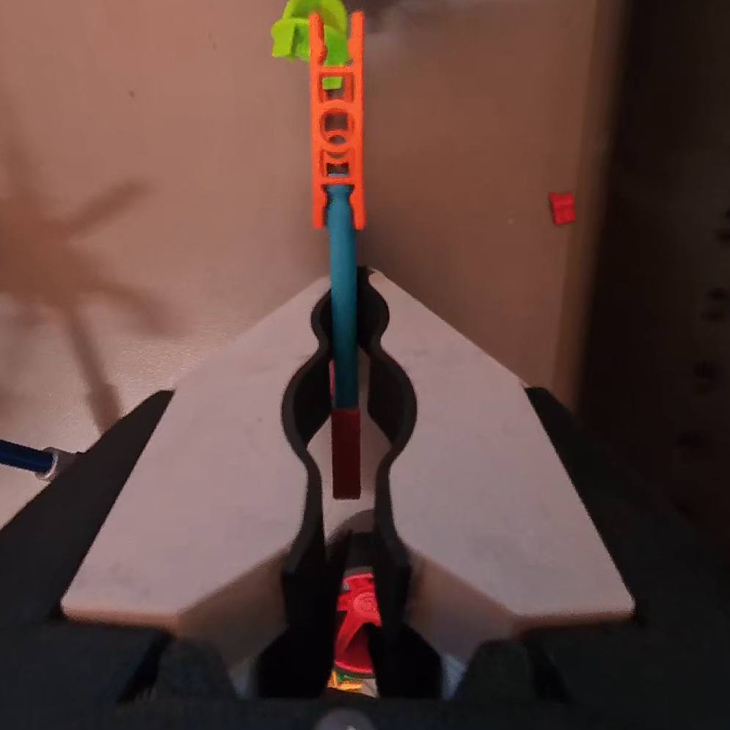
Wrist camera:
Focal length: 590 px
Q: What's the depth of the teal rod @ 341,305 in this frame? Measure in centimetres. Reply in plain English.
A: From where the picture was taken, the teal rod @ 341,305 is about 12.0 centimetres away.
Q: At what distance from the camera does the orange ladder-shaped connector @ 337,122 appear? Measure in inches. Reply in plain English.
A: The camera is separated from the orange ladder-shaped connector @ 337,122 by 4.8 inches.
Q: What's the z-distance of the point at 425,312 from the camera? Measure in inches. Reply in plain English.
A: In this image, the depth of the point at 425,312 is roughly 4.6 inches.
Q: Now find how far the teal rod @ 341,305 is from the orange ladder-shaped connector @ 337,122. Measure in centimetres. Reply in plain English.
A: Taking depth into account, the orange ladder-shaped connector @ 337,122 and the teal rod @ 341,305 are 3.9 centimetres apart.
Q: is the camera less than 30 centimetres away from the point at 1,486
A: yes
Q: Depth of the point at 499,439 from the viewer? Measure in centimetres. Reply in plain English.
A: The estimated depth of the point at 499,439 from the camera is 8.6 centimetres.
